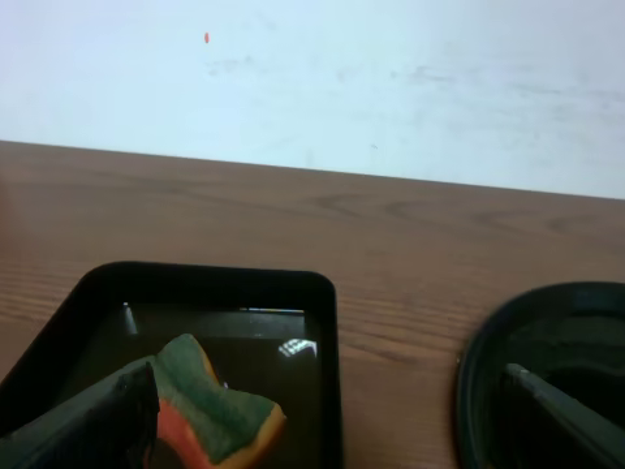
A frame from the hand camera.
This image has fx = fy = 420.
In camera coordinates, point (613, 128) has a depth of 552 millimetres.
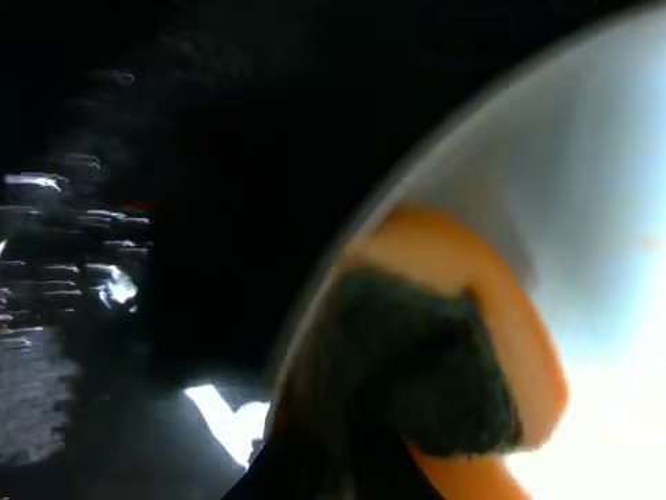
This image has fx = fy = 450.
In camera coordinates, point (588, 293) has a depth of 101 millimetres.
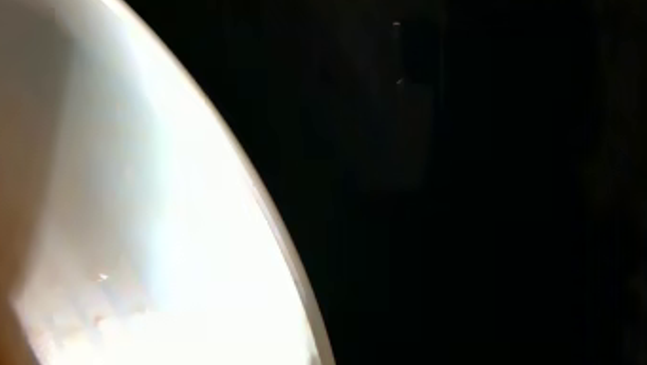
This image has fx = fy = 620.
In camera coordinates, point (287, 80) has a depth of 98 millimetres.
